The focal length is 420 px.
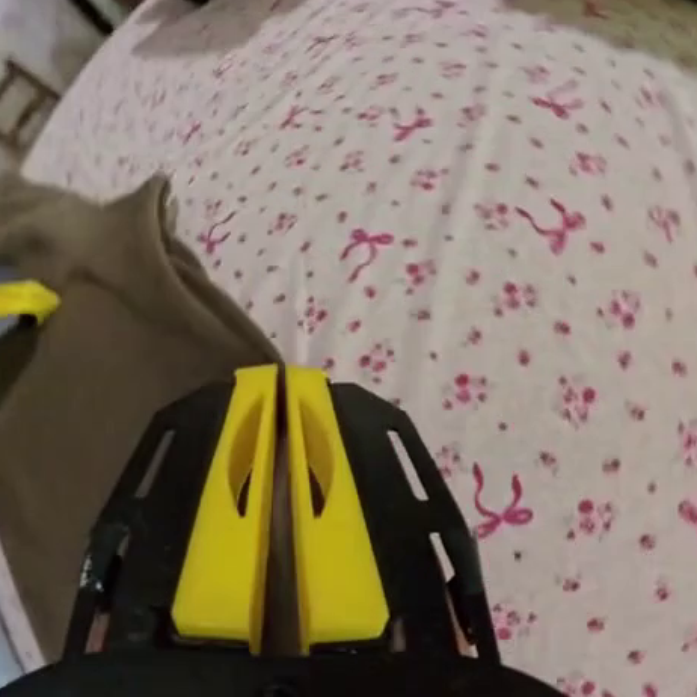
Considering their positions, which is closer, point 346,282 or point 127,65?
point 346,282

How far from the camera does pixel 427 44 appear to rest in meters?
0.256

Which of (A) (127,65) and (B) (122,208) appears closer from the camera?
(B) (122,208)

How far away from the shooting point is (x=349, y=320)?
213 millimetres

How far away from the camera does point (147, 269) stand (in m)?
0.244

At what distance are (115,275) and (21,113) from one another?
5.730 feet

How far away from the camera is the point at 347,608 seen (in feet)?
0.196

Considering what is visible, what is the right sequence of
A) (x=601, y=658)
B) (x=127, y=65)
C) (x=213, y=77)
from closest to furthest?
(x=601, y=658) < (x=213, y=77) < (x=127, y=65)

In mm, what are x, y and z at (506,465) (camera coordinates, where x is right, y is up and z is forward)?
(65, -46, 165)

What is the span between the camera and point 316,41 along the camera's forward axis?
1.002 ft

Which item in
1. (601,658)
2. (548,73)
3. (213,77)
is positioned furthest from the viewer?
(213,77)

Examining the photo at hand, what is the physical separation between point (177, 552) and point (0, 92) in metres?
1.987

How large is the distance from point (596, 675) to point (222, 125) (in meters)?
0.415

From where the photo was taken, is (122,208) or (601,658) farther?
(122,208)

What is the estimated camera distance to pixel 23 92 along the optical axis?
1.186 metres

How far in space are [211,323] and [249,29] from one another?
1.127ft

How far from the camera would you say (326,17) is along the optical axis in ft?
1.025

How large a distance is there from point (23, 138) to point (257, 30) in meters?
1.655

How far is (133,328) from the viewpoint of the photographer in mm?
243

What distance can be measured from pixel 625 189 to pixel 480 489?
157 millimetres

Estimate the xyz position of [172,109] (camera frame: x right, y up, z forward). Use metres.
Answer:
(-0.165, 0.242, 0.360)

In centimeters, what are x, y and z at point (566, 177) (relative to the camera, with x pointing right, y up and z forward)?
(11.1, 8.5, 19.2)

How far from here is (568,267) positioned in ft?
0.591
